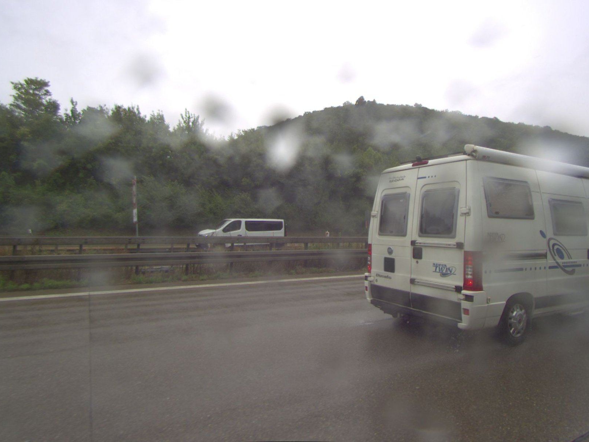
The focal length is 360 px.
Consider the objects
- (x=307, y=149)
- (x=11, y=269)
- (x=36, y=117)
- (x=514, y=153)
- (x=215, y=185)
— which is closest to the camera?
(x=514, y=153)

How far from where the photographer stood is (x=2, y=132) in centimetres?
2921

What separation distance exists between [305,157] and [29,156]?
2734 centimetres

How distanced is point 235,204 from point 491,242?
109 ft

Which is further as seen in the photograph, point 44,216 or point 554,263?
point 44,216

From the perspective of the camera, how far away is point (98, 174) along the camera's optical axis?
118 feet

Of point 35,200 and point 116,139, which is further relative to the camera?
point 116,139

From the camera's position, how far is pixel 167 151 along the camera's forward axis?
3596 cm

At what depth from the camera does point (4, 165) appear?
1168 inches

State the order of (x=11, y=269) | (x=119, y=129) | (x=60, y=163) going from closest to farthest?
(x=11, y=269) → (x=60, y=163) → (x=119, y=129)

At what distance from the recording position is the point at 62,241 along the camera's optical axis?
963cm

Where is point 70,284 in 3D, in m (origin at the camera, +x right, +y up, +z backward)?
(-5.21, -1.41, -8.40)

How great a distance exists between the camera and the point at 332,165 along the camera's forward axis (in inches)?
1689

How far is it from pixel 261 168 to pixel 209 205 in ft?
24.1

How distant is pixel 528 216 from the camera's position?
523cm

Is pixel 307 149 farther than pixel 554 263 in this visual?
Yes

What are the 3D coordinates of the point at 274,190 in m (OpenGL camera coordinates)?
(-2.23, 3.22, -40.67)

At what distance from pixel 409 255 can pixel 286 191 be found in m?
40.9

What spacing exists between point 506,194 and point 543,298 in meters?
1.48

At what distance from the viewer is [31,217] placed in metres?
27.6

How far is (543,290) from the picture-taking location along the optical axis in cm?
517

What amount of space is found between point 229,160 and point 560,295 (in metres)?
36.7

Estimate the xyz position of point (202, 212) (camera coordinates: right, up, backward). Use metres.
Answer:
(-8.82, 0.79, -34.52)
